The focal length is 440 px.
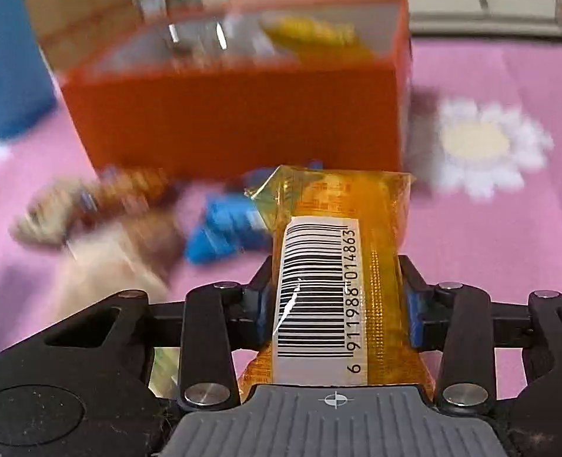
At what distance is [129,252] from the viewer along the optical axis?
28.7cm

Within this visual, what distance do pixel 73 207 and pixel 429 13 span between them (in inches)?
54.24

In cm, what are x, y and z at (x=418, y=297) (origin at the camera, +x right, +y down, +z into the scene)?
(3.2, 1.7, 9.9)

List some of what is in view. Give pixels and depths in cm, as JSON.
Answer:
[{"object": "orange box", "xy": [244, 113], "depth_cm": 30.8}, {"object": "orange barcode packet", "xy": [338, 272], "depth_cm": 11.3}]

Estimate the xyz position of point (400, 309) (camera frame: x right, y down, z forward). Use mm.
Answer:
(29, 21, 105)

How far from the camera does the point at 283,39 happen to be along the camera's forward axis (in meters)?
0.345

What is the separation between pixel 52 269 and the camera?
0.333m

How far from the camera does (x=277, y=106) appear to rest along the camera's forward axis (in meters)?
0.295

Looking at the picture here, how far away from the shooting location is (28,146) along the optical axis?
20.59 inches

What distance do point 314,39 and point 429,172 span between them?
144 mm

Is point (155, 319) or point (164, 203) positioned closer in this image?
point (155, 319)

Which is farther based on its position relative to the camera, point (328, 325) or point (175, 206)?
point (175, 206)

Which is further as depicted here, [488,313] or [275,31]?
[275,31]

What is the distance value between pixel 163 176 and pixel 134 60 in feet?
0.535

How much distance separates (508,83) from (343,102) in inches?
10.13

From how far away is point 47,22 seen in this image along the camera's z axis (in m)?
1.349

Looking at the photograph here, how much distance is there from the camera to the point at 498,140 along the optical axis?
1.128 ft

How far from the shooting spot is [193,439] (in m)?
0.055
